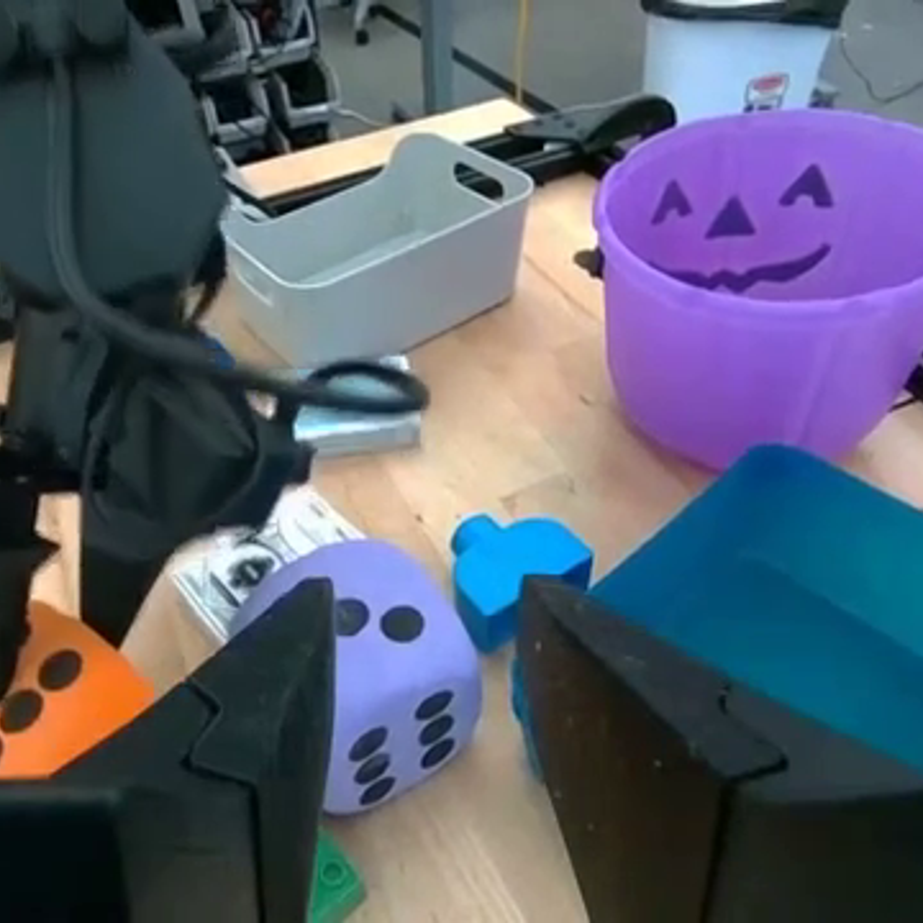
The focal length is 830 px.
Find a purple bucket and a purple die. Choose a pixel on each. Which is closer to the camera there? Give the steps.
Purple bucket: at (796, 226), depth ≈ 48.1 cm
Purple die: at (408, 665), depth ≈ 30.2 cm
Depths: 30.2 < 48.1
Answer: purple die
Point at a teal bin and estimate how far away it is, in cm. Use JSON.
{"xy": [860, 611], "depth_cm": 37.9}
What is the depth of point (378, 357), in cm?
54.8
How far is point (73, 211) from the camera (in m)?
0.209
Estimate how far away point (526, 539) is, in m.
0.398
